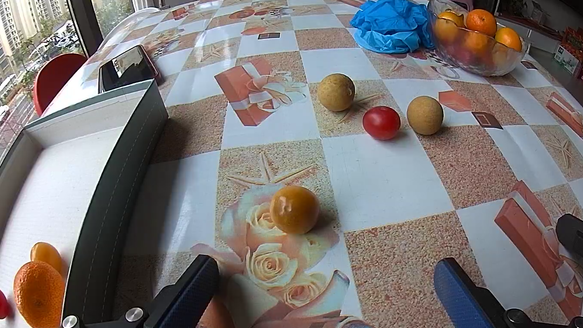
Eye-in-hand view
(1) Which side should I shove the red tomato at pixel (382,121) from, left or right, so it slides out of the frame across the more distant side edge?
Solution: Right.
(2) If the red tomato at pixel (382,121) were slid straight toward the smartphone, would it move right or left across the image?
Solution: Left.
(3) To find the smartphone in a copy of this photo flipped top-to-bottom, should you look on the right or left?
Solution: Left.
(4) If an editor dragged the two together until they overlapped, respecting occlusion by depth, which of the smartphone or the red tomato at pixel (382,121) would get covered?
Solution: The smartphone.
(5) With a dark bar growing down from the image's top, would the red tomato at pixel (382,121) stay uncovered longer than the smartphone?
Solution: Yes.
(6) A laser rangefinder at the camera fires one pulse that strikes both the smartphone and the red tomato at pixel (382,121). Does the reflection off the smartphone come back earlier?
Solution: No.
